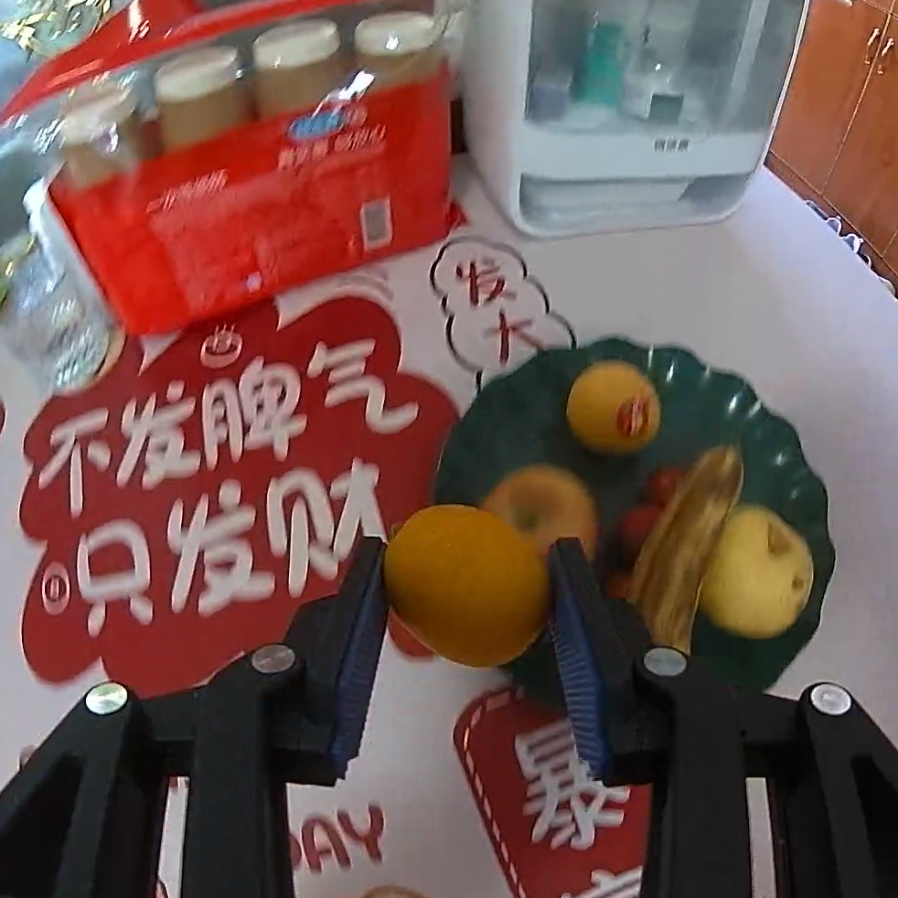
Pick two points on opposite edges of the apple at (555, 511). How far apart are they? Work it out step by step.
Actual size ≈ 5.3 cm
Endpoints: (507, 475), (595, 542)
Size in the image = √((595 - 507)² + (542 - 475)²) = 111 px
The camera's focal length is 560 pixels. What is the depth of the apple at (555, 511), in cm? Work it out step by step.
Depth = focal length × actual size / size in the image = 560 × 5.3 / 111 = 26.7 cm
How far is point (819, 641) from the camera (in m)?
0.269
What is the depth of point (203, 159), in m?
0.294
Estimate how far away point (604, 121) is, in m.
0.360
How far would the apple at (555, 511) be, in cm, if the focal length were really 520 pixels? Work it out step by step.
Depth = focal length × actual size / size in the image = 520 × 5.3 / 111 = 24.8 cm
